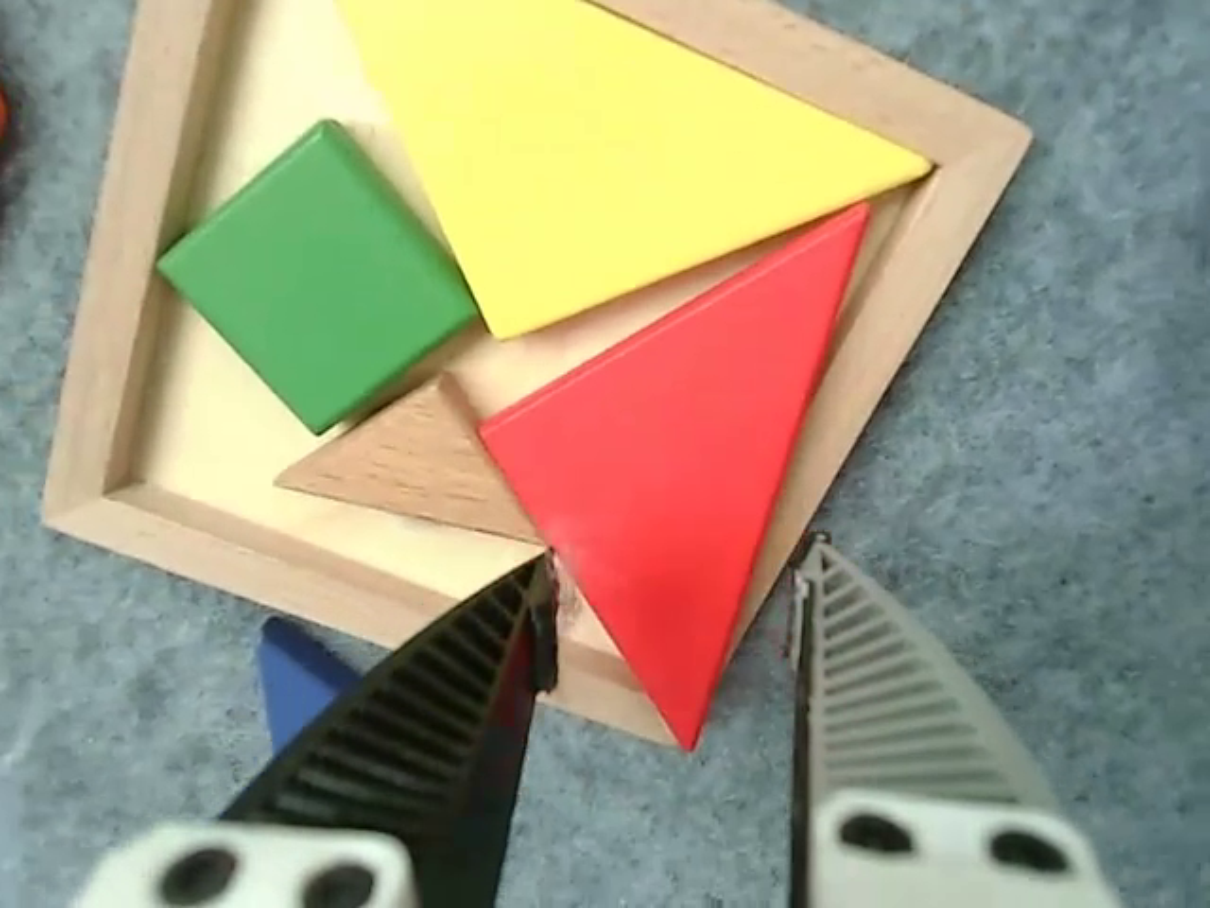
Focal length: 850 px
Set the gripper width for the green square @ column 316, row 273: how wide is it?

about 0.035m

